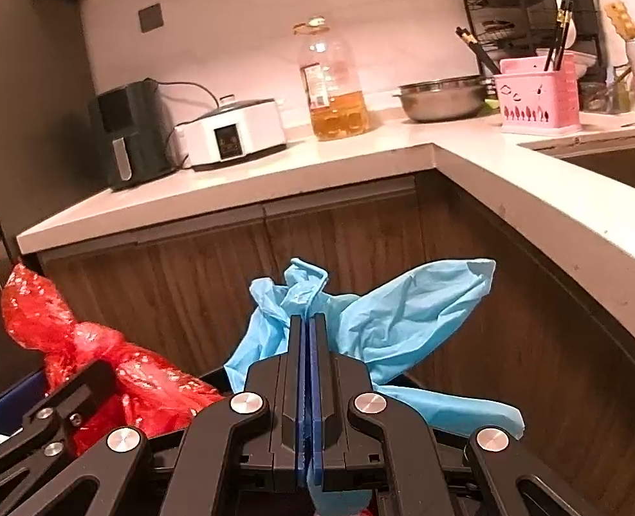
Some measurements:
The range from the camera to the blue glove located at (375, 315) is 13.9cm.
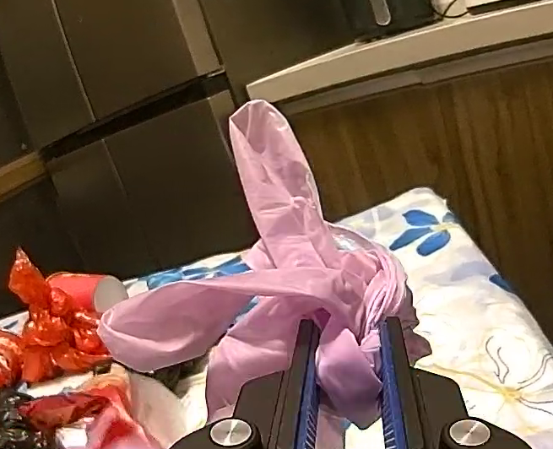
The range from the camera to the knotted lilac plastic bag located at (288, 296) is 12.9cm.
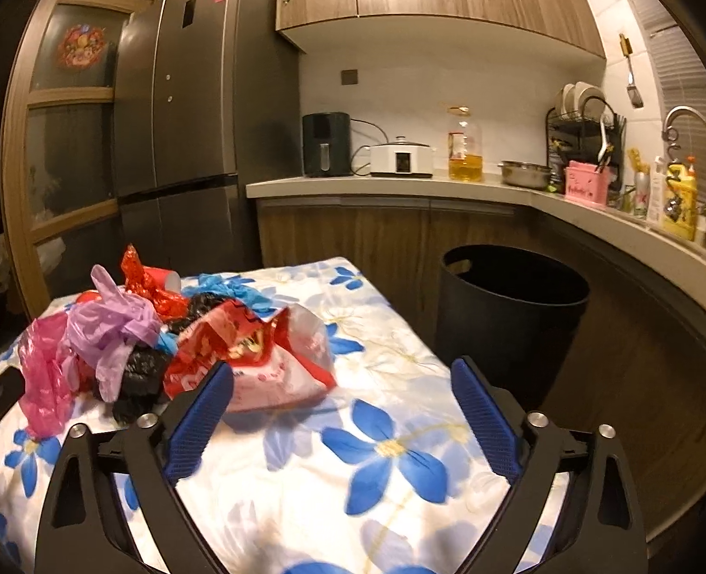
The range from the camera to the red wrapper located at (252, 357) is 20.8cm.
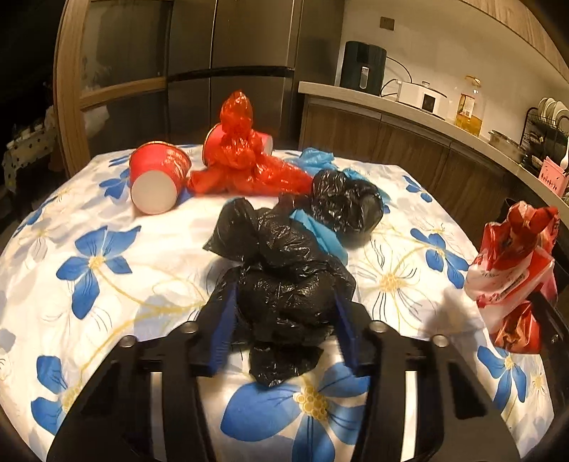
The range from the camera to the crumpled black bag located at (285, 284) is 10.6cm.
